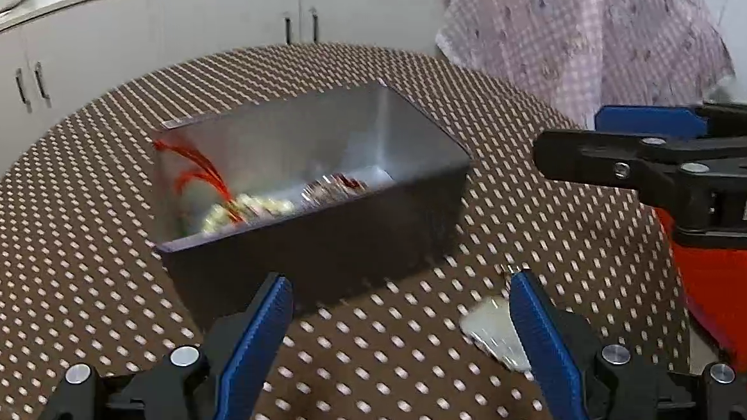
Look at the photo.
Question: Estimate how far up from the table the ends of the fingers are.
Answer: 59 mm

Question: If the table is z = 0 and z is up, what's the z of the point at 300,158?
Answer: 25 mm

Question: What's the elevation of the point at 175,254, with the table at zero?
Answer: 63 mm

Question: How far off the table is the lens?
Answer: 166 mm

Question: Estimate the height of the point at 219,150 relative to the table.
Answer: 44 mm

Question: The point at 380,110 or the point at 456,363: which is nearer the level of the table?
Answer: The point at 456,363

